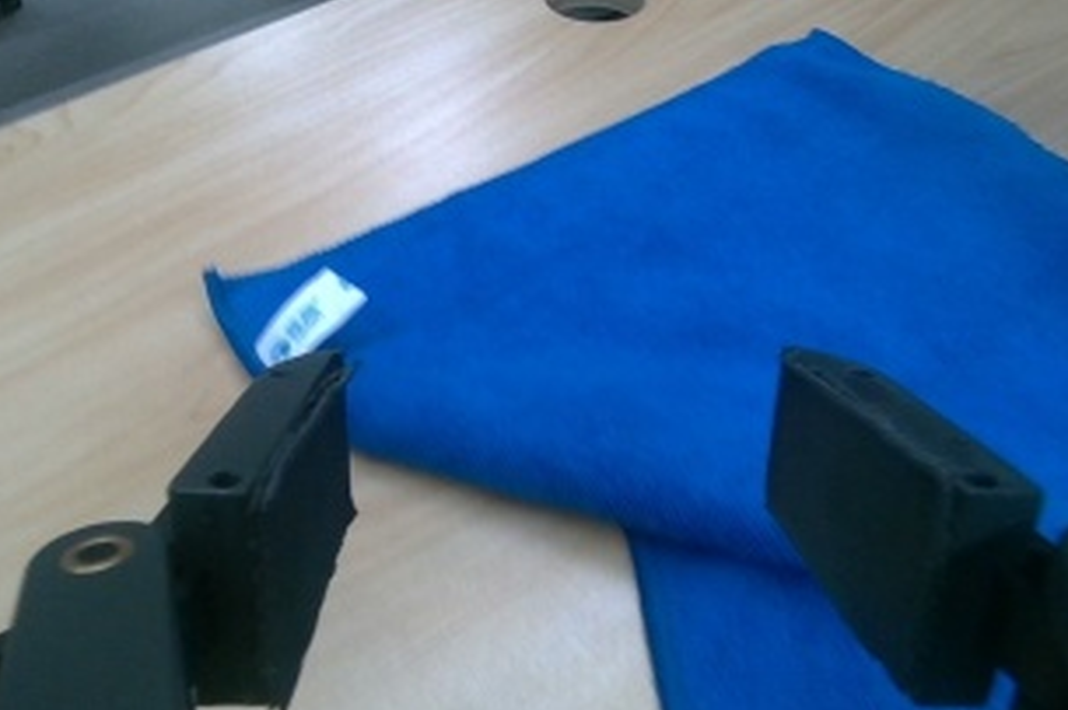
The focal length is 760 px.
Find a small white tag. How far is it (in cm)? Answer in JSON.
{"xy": [313, 313], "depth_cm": 22.0}
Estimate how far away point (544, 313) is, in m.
0.239
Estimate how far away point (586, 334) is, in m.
0.233
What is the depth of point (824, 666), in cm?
17.0
